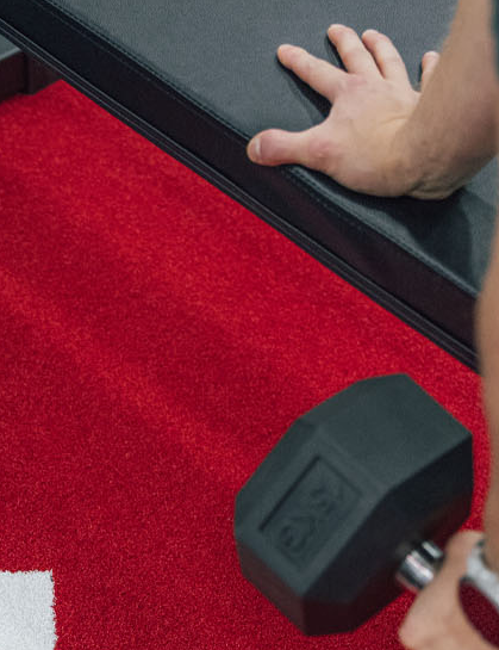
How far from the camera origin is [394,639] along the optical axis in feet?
4.60

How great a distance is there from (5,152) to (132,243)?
220mm

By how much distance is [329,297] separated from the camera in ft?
5.64

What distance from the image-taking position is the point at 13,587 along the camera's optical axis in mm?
1400

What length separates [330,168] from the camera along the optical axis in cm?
117

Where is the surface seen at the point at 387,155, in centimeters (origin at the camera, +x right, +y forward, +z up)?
(10, 115, 13)

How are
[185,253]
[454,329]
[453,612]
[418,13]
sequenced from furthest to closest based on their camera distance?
[185,253]
[418,13]
[454,329]
[453,612]

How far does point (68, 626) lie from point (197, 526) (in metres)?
0.17

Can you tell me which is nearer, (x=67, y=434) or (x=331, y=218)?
(x=331, y=218)

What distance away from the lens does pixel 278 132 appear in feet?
3.84

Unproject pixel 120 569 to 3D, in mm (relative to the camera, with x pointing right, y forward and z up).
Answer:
(-122, 1429, -231)

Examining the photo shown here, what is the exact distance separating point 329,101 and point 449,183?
14cm

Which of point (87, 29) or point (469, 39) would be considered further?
point (87, 29)

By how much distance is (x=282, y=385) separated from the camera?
5.29 ft

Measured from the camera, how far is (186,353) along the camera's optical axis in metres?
1.63

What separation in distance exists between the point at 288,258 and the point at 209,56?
0.53 metres

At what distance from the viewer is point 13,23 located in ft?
4.36

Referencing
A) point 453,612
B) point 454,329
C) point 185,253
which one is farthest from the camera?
point 185,253

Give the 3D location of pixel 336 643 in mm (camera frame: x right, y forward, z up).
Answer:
(80, 1394, -294)

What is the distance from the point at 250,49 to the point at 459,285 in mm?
298

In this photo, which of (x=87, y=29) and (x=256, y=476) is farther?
(x=87, y=29)

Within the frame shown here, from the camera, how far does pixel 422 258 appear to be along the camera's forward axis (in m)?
1.13

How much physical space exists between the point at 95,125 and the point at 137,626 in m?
0.73
